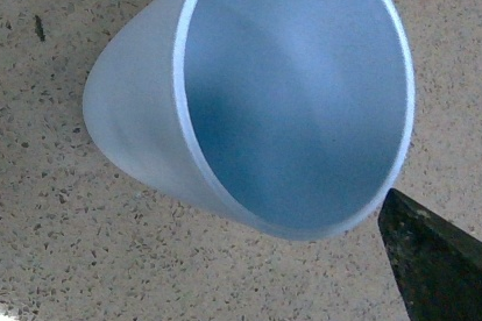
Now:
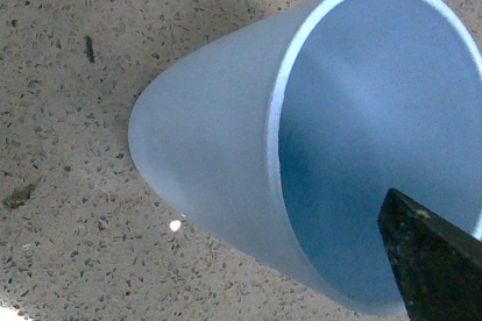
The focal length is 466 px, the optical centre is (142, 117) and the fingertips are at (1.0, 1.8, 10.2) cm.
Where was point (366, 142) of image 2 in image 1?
[302, 94]
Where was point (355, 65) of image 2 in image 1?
[284, 19]
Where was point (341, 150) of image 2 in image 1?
[282, 105]
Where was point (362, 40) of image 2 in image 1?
out of view
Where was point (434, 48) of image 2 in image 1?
out of view
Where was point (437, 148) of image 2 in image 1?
[363, 91]
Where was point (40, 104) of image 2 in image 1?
out of view
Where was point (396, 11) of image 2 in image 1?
out of view
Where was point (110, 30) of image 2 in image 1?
[58, 10]
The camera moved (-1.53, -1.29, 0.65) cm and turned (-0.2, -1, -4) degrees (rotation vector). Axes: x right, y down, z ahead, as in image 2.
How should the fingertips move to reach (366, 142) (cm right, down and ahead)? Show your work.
Match in image 1: (302, 94)
Lens distortion: small
Without the rotation = (302, 94) rotated by (0.2, 1, 4) degrees = (312, 104)
Disparity in x = 312 − 366 = -54 px
Pixels from centre = 312 − 142 = 170 px
Depth = (focal length × move right − pixels from centre × move ahead) ÷ disparity = (466 × (-1.53) − 170 × 0.65) ÷ (-54) = (-712.98 − 110.5) ÷ (-54) = -823.48 ÷ (-54) = 15.2 cm
Right of the camera = (x − centre x) × depth ÷ focal length = (366 − 142) × 15.2 ÷ 466 = 7.3 cm
Down from the camera = (y − centre y) × depth ÷ focal length = (142 − 117) × 15.2 ÷ 466 = 0.8 cm
From the fingertips = (right, down, depth) − fingertips = (7.3, 0.8, 15.2) − (1.0, 1.8, 10.2) = (6.3, -1.0, 5.0) cm
If I closed now, would that point be between the fingertips? no
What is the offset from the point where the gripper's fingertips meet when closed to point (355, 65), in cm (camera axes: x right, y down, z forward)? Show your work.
Match in image 1: (284, 19)
Lens distortion: small
Without the rotation = (284, 19) rotated by (0.2, 1, 4) degrees = (300, 27)
Disparity in x = 300 − 355 = -55 px
Pixels from centre = 300 − 142 = 158 px
Depth = (focal length × move right − pixels from centre × move ahead) ÷ disparity = (466 × (-1.53) − 158 × 0.65) ÷ (-55) = (-712.98 − 102.7) ÷ (-55) = -815.68 ÷ (-55) = 14.8 cm
Right of the camera = (x − centre x) × depth ÷ focal length = (355 − 142) × 14.8 ÷ 466 = 6.8 cm
Down from the camera = (y − centre y) × depth ÷ focal length = (65 − 117) × 14.8 ÷ 466 = -1.7 cm
From the fingertips = (right, down, depth) − fingertips = (6.8, -1.7, 14.8) − (1.0, 1.8, 10.2) = (5.8, -3.5, 4.6) cm
If I closed now, would that point be between the fingertips? no
